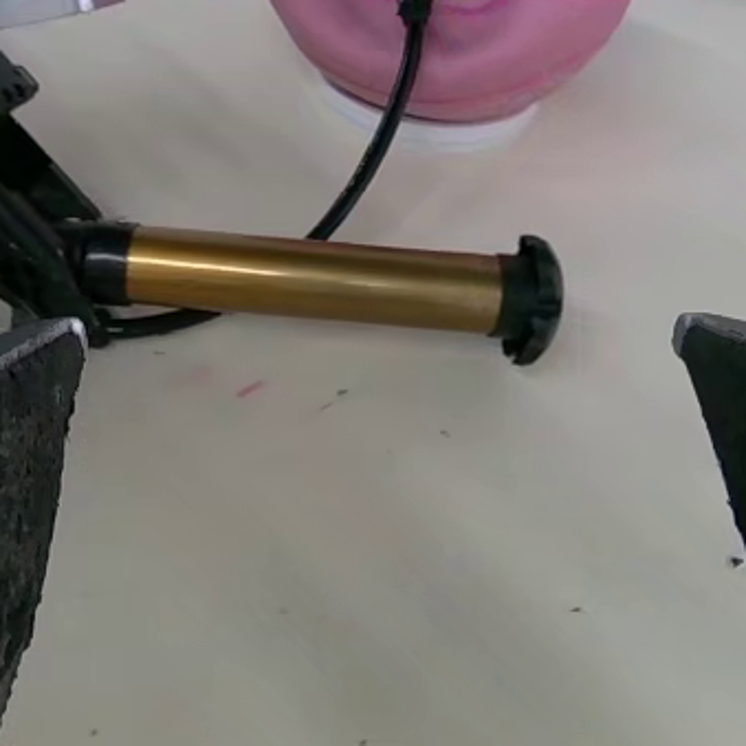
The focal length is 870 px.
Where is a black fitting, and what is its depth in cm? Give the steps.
Pixel: (531, 276)
Opposite edges: (523, 364), (534, 235)
Apparent span = √((534 - 523)² + (364 - 235)²) = 129 px
Physical span ≈ 4.6 cm
Depth = focal length · physical span / apparent span = 870 · 4.6 / 129 = 31.0 cm
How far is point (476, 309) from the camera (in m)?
0.295
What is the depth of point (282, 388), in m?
0.287
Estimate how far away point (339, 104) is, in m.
0.411
